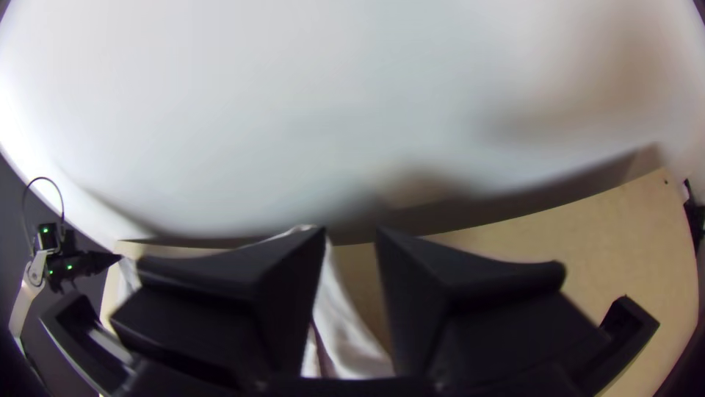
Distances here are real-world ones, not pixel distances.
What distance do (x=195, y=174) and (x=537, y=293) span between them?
0.25 meters

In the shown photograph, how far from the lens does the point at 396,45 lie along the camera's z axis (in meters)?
0.12

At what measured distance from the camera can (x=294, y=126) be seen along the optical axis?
0.16m

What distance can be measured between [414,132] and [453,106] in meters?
0.03

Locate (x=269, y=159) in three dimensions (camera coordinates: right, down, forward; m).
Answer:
(-0.064, -0.006, 0.190)

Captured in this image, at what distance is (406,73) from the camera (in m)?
0.13

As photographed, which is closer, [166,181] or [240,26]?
[240,26]

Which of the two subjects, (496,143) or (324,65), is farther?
(496,143)

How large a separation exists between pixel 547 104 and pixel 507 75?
5.0 cm

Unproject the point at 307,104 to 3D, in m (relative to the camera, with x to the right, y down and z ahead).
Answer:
(-0.027, -0.039, 0.149)

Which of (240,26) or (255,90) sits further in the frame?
(255,90)

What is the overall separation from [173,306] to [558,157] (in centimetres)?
28.1

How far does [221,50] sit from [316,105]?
0.07 meters

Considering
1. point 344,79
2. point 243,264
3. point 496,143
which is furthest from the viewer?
point 496,143

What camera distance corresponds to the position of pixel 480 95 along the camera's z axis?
0.14m

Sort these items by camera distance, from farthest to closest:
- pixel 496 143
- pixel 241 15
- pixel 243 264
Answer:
pixel 496 143, pixel 241 15, pixel 243 264

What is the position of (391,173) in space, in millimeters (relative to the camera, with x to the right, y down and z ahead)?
(33, 4, 202)

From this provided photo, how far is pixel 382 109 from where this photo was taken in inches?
5.99

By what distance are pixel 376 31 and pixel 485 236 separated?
18.3 centimetres

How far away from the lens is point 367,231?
284 mm

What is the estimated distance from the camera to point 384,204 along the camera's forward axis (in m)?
0.24

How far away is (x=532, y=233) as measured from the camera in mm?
173

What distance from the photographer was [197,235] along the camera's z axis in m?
0.33
